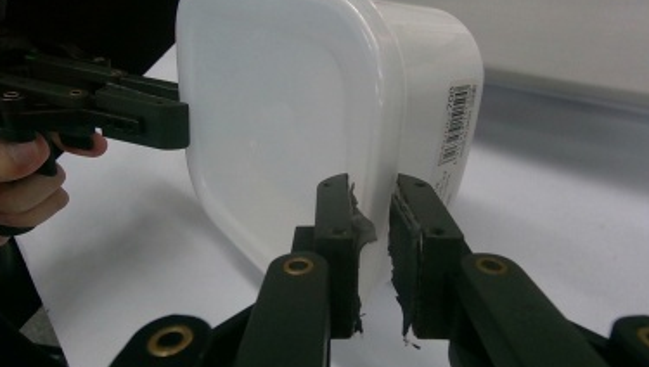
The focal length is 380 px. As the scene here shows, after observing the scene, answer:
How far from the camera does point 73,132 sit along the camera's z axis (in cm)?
17.8

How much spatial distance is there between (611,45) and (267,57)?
0.181m

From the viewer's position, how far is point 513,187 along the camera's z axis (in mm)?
190

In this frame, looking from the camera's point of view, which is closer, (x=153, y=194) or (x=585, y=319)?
(x=585, y=319)

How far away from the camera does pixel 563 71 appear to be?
0.642ft

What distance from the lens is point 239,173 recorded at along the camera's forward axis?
18.2 cm

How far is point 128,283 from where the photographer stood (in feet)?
0.904

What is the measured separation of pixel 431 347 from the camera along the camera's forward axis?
0.549 ft

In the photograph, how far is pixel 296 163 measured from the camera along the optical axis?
150 millimetres

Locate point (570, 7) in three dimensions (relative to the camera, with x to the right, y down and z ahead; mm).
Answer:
(146, -104, 217)

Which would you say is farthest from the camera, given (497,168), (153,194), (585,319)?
(153,194)

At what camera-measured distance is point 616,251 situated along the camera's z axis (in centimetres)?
15.5

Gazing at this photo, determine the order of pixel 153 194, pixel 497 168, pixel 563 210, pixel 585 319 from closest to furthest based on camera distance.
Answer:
1. pixel 585 319
2. pixel 563 210
3. pixel 497 168
4. pixel 153 194

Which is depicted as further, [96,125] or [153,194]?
[153,194]

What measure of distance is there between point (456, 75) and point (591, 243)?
0.341 feet

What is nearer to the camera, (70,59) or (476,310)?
(476,310)

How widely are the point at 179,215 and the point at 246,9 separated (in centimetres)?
19.3

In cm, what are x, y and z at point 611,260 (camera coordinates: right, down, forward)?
(12.2, 3.3, 15.4)

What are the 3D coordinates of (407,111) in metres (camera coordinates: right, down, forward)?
(0.024, -0.020, 0.107)

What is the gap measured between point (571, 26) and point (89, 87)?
0.875ft

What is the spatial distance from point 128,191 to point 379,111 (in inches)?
12.19

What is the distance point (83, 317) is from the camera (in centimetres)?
27.6

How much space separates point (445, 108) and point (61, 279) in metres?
0.332
